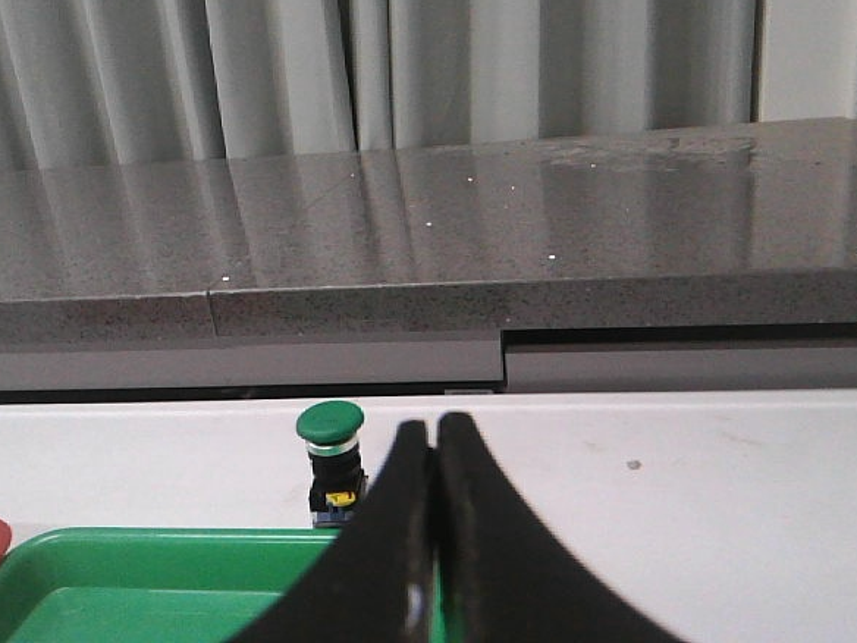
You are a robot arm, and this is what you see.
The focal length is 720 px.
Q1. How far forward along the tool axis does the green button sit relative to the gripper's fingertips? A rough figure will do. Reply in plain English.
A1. Only counting the approach direction, the green button is forward of the fingertip plane by 10 inches.

